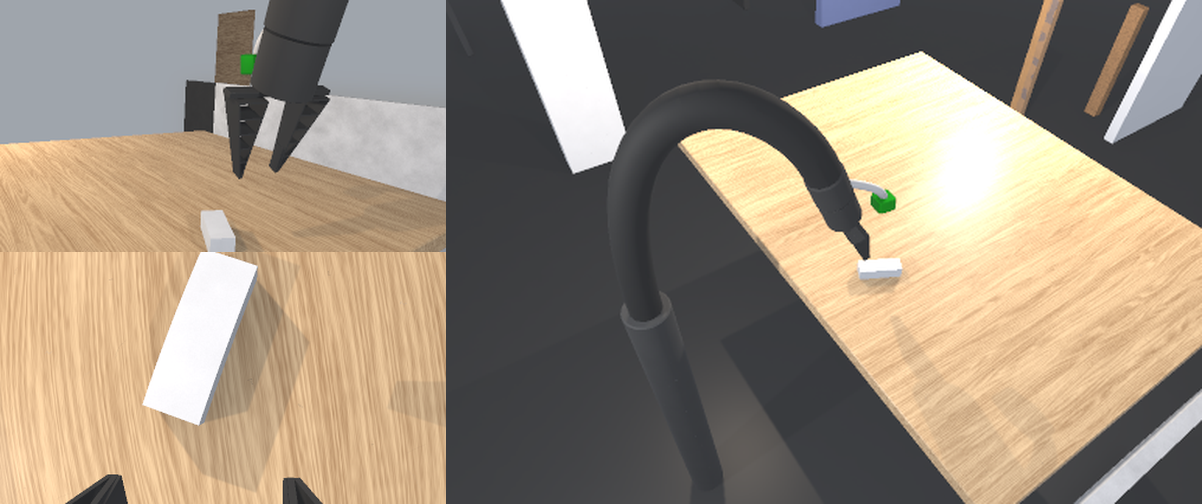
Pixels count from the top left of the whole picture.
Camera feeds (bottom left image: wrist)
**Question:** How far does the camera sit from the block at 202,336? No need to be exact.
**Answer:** about 19cm

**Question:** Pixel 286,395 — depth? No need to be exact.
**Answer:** about 21cm

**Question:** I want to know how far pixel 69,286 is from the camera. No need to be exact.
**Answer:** about 22cm

